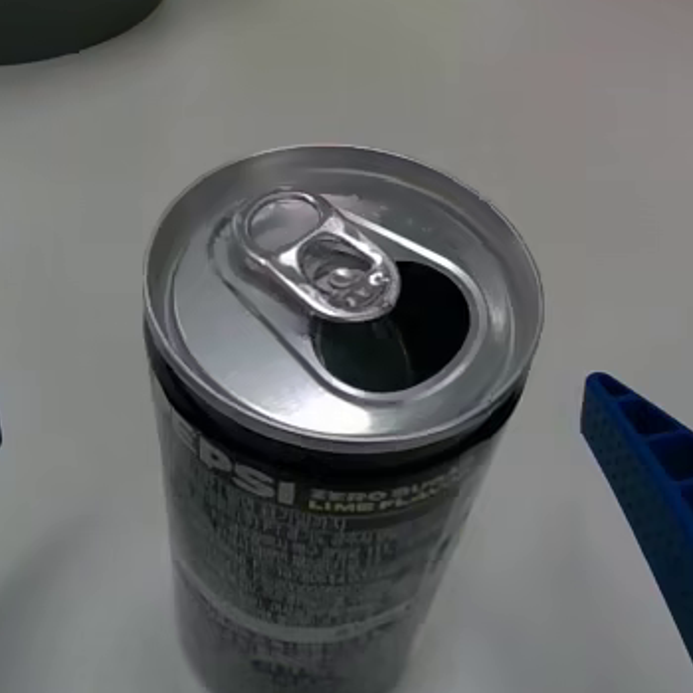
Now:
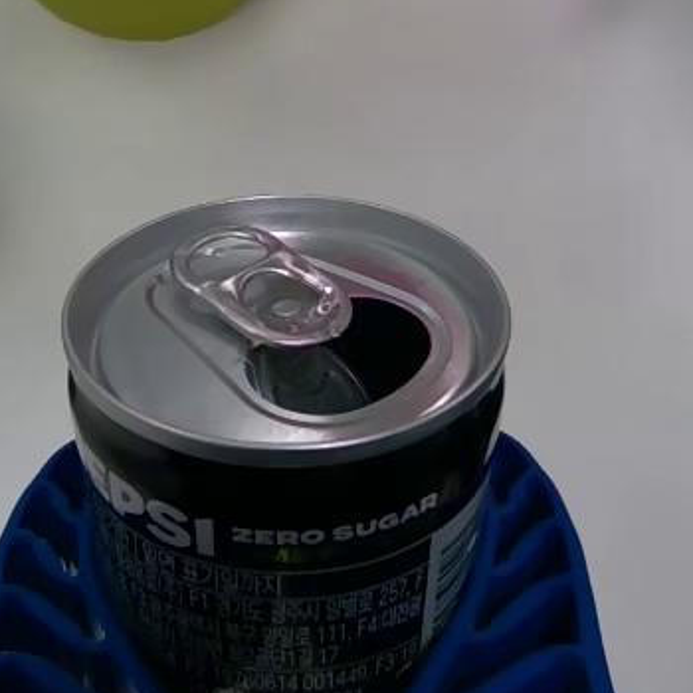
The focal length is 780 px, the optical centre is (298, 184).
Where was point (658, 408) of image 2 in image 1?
out of view
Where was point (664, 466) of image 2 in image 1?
out of view
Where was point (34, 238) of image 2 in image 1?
out of view
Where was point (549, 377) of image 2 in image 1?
out of view
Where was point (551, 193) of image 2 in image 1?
out of view
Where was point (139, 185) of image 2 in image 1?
out of view
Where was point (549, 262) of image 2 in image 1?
out of view
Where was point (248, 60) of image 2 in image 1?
out of view
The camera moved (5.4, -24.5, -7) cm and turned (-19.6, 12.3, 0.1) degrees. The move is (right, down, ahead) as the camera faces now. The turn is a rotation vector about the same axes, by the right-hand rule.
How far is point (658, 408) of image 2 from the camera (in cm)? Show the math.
Same point in image 1: out of view, so can't triangulate
Depth by eye ≈ 41.9 cm
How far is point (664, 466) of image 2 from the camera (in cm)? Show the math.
Same point in image 1: out of view, so can't triangulate
Depth by eye ≈ 40.3 cm
